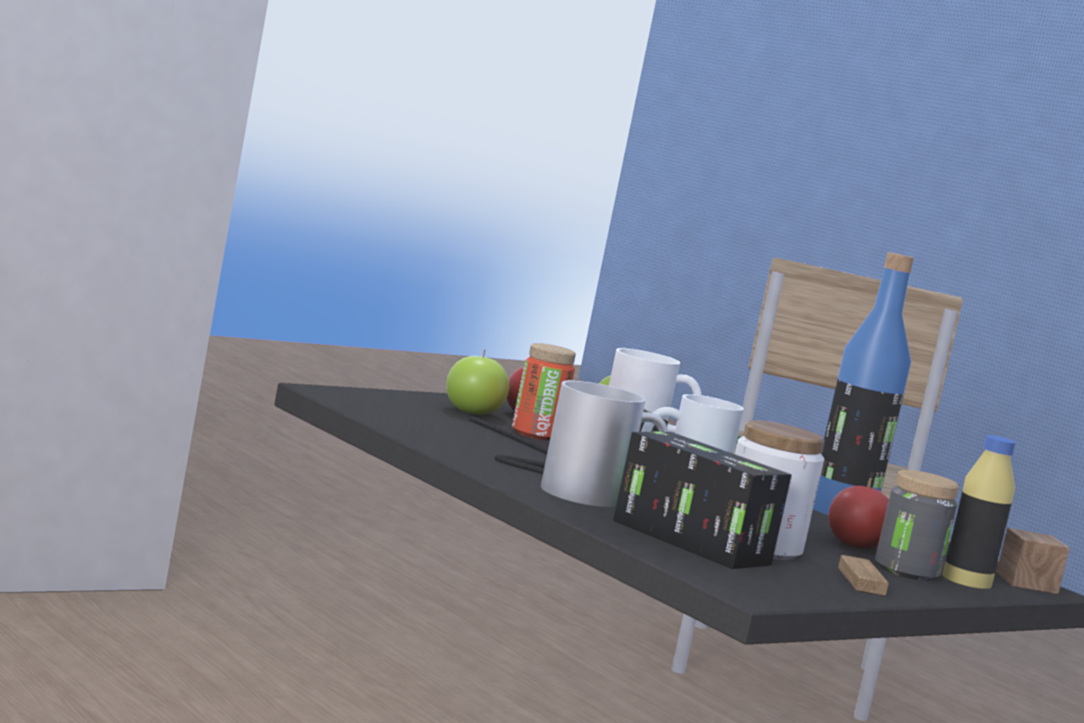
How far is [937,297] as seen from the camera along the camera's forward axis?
4052 mm

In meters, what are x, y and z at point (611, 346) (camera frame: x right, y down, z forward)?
(0.271, -0.058, 7.354)

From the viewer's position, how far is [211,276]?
3604mm

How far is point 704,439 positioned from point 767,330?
2.15 meters

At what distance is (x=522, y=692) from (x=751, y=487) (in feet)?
6.11

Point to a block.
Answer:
[1032, 560]

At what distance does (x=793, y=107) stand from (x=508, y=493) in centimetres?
488.4

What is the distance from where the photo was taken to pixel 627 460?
1.85 metres

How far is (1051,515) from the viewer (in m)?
5.49

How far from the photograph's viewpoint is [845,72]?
20.922 feet

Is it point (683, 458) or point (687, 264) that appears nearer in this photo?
point (683, 458)

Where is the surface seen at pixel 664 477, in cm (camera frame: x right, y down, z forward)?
(11.9, 11.2, 182.3)

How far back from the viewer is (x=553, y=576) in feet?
14.49

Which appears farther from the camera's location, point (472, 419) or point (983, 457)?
point (472, 419)

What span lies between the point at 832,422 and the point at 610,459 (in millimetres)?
330

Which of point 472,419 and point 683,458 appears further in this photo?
point 472,419

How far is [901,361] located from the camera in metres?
2.09

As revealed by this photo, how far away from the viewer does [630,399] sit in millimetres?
1973
